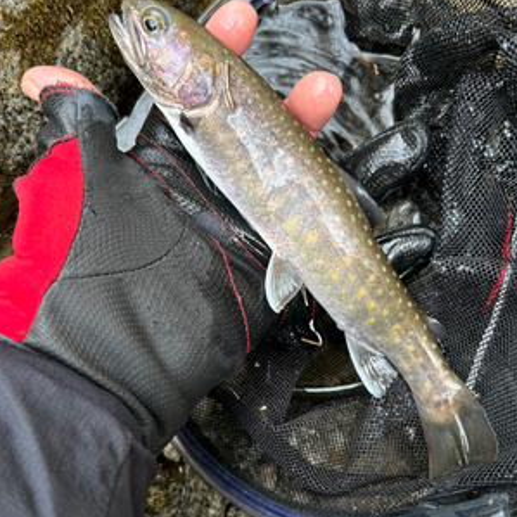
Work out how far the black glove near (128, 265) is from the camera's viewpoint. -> 294 mm
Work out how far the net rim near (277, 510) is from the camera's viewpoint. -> 338 mm
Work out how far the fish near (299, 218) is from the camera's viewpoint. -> 318 mm
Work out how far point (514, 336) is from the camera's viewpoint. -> 333 mm
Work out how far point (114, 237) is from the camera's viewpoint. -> 293 mm
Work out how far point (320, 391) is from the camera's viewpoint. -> 377 mm
